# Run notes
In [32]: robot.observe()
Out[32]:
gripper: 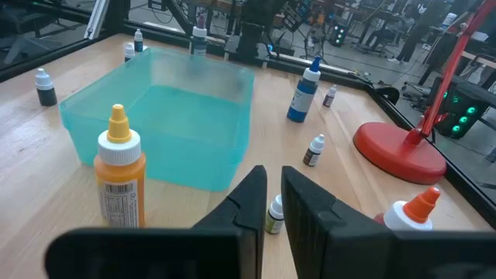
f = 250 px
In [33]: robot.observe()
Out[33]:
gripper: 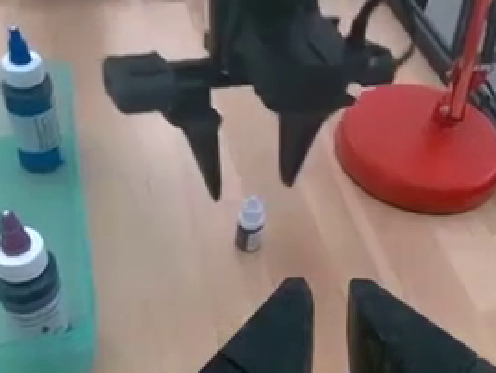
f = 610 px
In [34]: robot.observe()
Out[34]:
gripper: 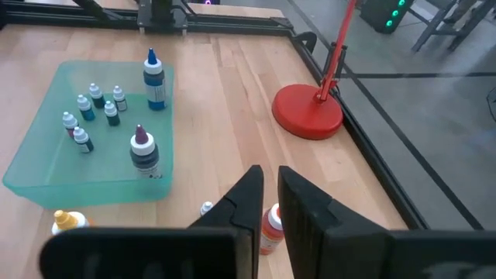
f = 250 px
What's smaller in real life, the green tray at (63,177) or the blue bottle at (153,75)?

the blue bottle

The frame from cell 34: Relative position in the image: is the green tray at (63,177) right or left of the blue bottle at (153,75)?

left

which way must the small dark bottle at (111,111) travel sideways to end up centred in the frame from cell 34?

right

